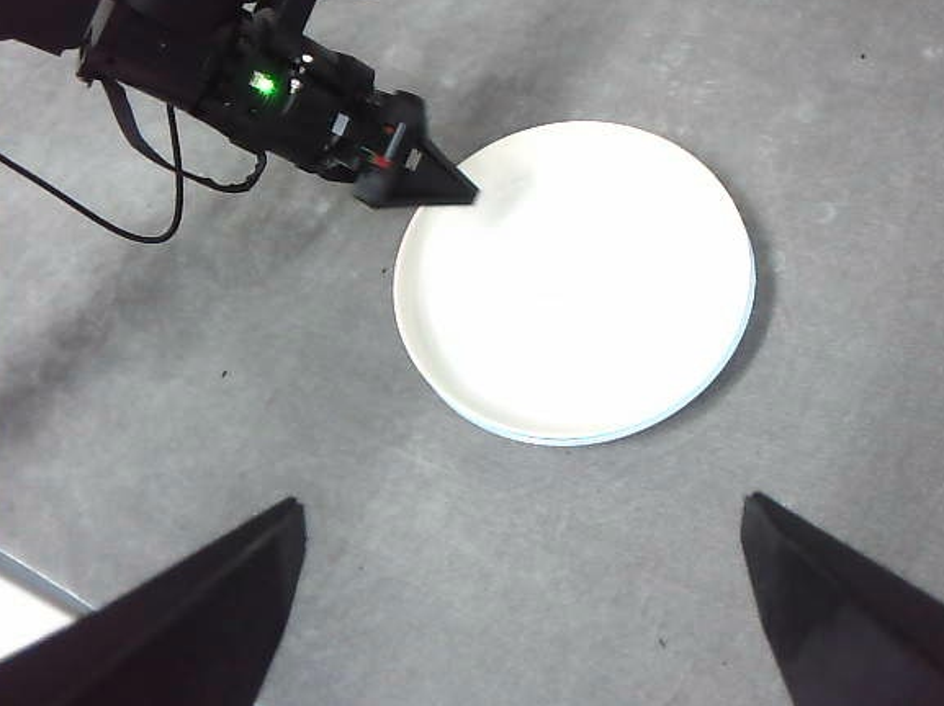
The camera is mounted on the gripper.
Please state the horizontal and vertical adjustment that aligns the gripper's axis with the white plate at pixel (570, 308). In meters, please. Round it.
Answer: It's 0.03 meters to the right and 0.07 meters down.
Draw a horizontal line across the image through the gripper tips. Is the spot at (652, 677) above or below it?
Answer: In the image, the spot at (652, 677) is below the gripper tips.
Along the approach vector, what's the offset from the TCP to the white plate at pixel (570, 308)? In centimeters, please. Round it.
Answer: I'd say 31 centimeters.
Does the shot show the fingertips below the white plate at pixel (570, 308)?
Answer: Yes.
